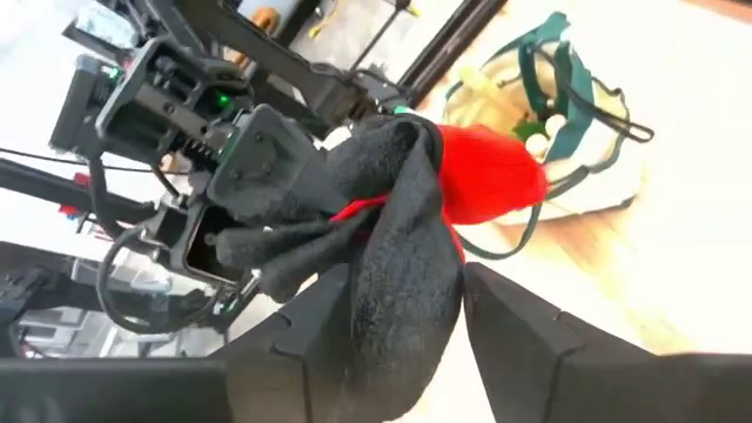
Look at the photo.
finger alignment to the glove at (398,308): Left: 4 mm, down: 3 mm.
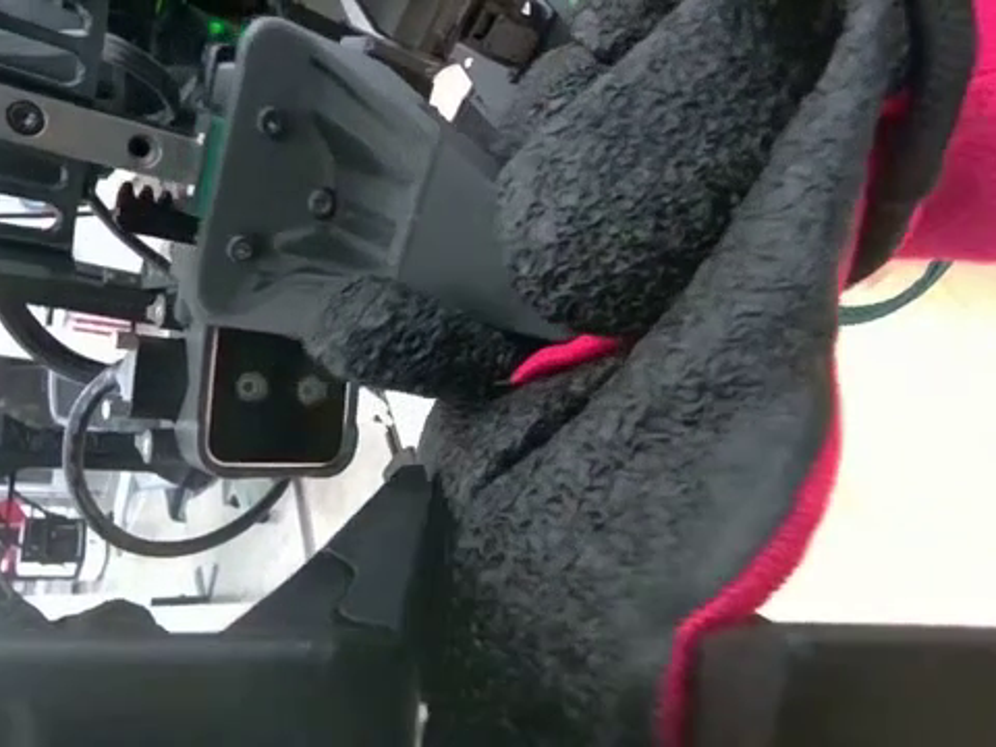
finger alignment to the glove at (718,374): Right: 24 mm, up: 30 mm.
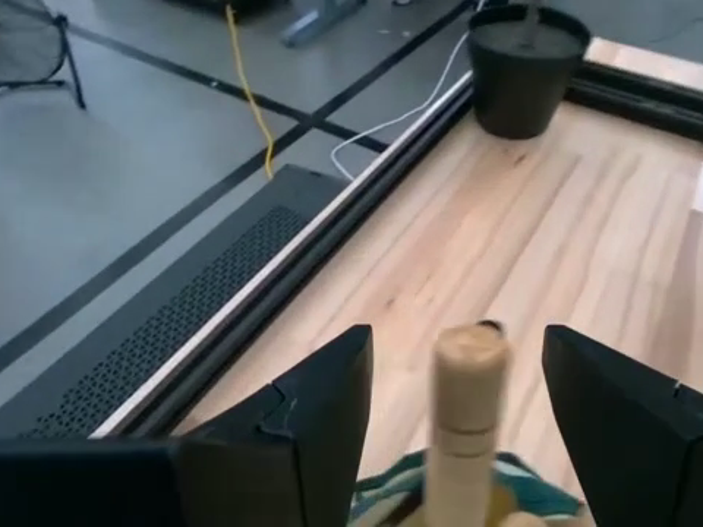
finger alignment to the pale wooden tool handle at (467,403): Right: 1 mm, down: 8 mm.
